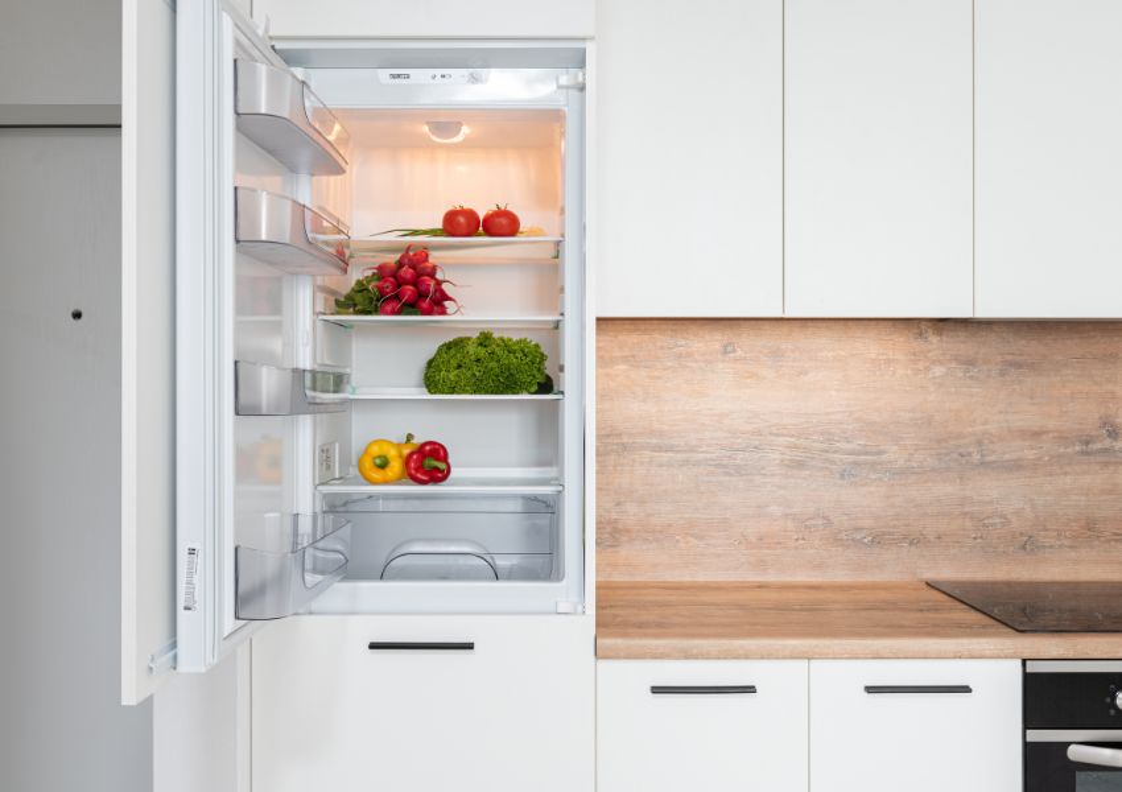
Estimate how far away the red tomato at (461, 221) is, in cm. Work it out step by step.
Opposite edges: (441, 221), (481, 221)
Actual span ≈ 8.9 cm
Span in pixels = 481 - 441 = 40 px
Focal length ≈ 820 px
Distance from the camera = focal length · actual span / span in pixels = 820 · 8.9 / 40 = 182.4 cm
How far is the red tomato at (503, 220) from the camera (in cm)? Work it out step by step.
Opposite edges: (481, 221), (520, 221)
Actual span ≈ 8.7 cm
Span in pixels = 520 - 481 = 39 px
Distance from the camera = focal length · actual span / span in pixels = 820 · 8.7 / 39 = 182.9 cm
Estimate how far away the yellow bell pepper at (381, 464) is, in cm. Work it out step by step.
Opposite edges: (357, 461), (404, 461)
Actual span ≈ 10.8 cm
Span in pixels = 404 - 357 = 47 px
Distance from the camera = focal length · actual span / span in pixels = 820 · 10.8 / 47 = 188.4 cm
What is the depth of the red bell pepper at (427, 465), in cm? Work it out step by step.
Opposite edges: (404, 463), (450, 463)
Actual span ≈ 10.8 cm
Span in pixels = 450 - 404 = 46 px
Distance from the camera = focal length · actual span / span in pixels = 820 · 10.8 / 46 = 192.5 cm
